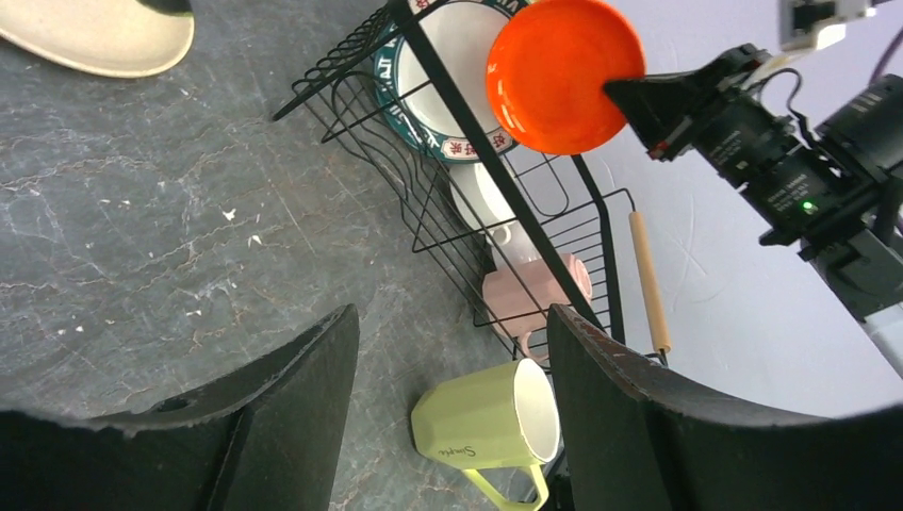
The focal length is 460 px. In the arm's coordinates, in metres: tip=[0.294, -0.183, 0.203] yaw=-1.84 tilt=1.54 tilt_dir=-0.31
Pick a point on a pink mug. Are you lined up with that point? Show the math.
Pink mug: pixel (506, 297)
Spot straight below the gripper: (157, 423)
Offset right in the image ≈ 0.297 m
Offset up in the image ≈ 0.205 m
Image right, in the arm's axes = (cos(yaw), sin(yaw)) = (cos(-1.84), sin(-1.84)) = (-0.266, -0.964)
Image up, in the arm's axes = (-sin(yaw), cos(yaw)) = (0.964, -0.266)
Move = offset right × image right + offset up × image up = 0.297 × (-0.266, -0.964) + 0.205 × (0.964, -0.266) = (0.119, -0.341) m
New position = tip + move = (0.294, -0.183) + (0.119, -0.341) = (0.413, -0.524) m
Length of the move = √(0.119² + (-0.341)²) = 0.361 m
Lined up (within 0.02 m)? 0.361 ≥ 0.02, so no
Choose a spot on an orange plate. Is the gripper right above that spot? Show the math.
Orange plate: pixel (565, 48)
Spot straight below the gripper: (157, 423)
Offset right in the image ≈ 0.144 m
Offset up in the image ≈ 0.344 m
Image right, in the arm's axes = (cos(yaw), sin(yaw)) = (cos(-1.84), sin(-1.84)) = (-0.266, -0.964)
Image up, in the arm's axes = (-sin(yaw), cos(yaw)) = (0.964, -0.266)
Move = offset right × image right + offset up × image up = 0.144 × (-0.266, -0.964) + 0.344 × (0.964, -0.266) = (0.293, -0.230) m
New position = tip + move = (0.294, -0.183) + (0.293, -0.230) = (0.587, -0.413) m
Length of the move = √(0.293² + (-0.230)²) = 0.372 m
Lined up (within 0.02 m)? 0.372 ≥ 0.02, so no
